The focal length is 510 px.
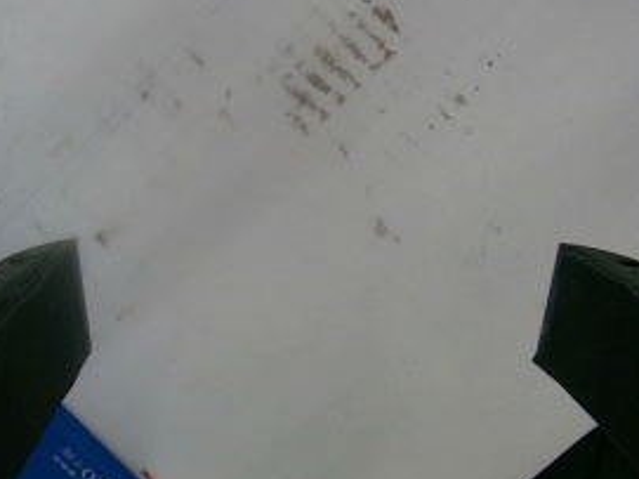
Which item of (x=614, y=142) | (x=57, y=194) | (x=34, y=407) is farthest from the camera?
(x=614, y=142)

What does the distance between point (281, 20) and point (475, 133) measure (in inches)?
4.40

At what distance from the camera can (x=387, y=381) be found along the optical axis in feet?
0.916

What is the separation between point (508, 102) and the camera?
268 mm

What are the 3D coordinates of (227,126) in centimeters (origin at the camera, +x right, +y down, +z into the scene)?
(-4.7, -5.7, 25.4)

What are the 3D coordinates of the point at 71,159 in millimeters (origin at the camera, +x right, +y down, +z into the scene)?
(-126, -41, 248)

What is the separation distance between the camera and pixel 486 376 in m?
0.285

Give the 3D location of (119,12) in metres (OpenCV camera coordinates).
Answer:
(-0.099, -0.111, 0.242)

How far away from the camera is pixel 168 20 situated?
24.5 centimetres

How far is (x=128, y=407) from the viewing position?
0.265 meters

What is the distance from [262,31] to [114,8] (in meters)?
0.074

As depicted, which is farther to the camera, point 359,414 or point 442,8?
point 359,414

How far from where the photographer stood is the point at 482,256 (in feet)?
0.906

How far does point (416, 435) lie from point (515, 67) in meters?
0.198

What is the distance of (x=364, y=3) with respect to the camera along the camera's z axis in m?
0.254

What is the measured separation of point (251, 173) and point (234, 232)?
0.031 m

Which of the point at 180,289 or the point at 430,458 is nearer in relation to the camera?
the point at 180,289

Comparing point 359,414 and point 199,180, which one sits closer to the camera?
point 199,180

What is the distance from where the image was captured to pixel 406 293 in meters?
0.274

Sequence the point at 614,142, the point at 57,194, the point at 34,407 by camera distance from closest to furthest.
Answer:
the point at 34,407 < the point at 57,194 < the point at 614,142

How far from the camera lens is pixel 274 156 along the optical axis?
259 mm

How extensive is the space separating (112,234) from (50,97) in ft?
0.245

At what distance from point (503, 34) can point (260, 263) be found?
0.165 m
